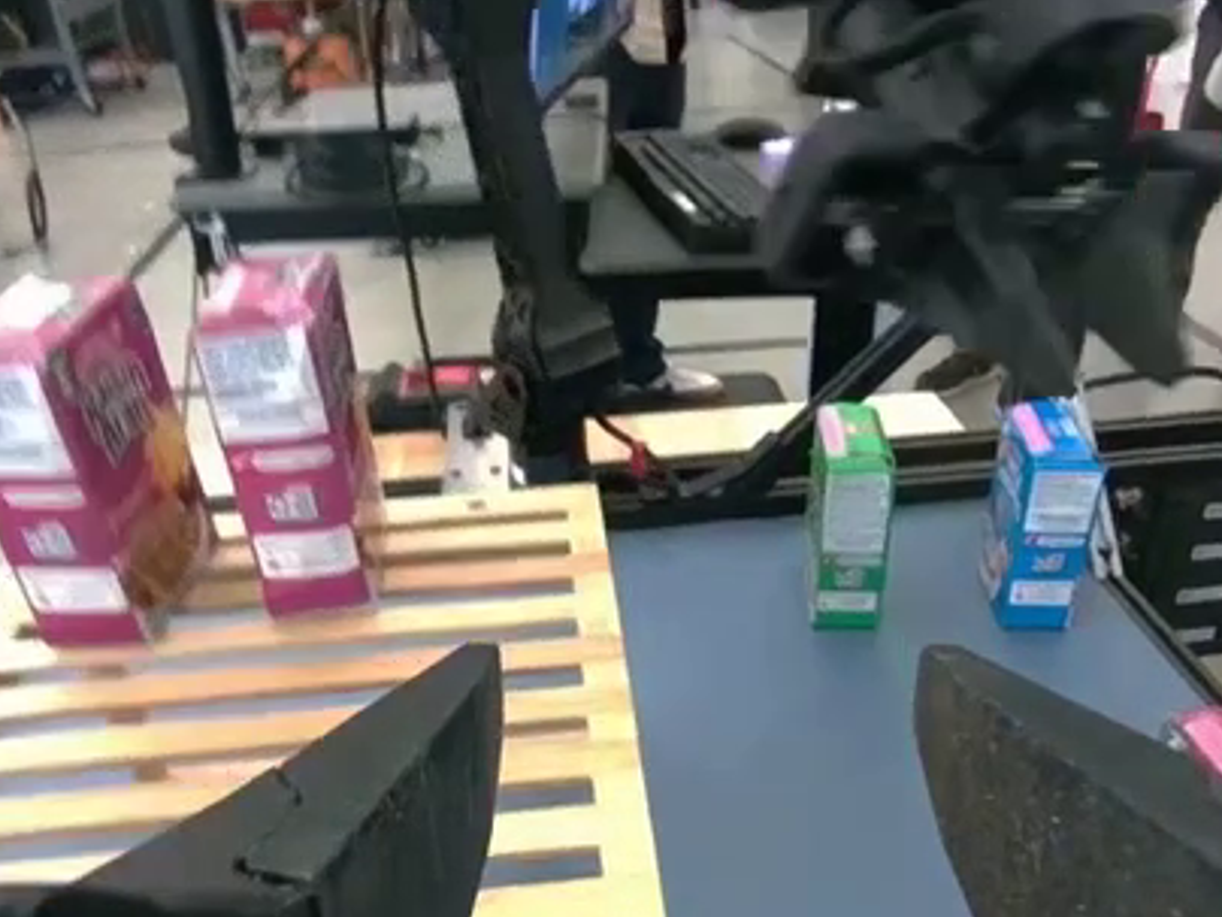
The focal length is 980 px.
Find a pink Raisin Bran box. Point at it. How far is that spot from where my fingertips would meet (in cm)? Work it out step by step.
Where the fingertips would meet: at (713, 686), depth ≈ 11.0 cm
Pink Raisin Bran box: at (46, 370), depth ≈ 30.9 cm
Ahead = object depth − fingertip depth = 30.9 − 11.0 = 19.9 cm
Right of the fingertips ≈ -19.3 cm
Down from the fingertips ≈ -6.5 cm
Total distance = √(ahead² + right² + down²) = √(19.9² + (-19.3)² + (-6.5)²) = 28.5 cm
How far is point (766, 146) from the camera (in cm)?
138.2
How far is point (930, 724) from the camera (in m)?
0.10
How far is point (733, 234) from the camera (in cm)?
103.7
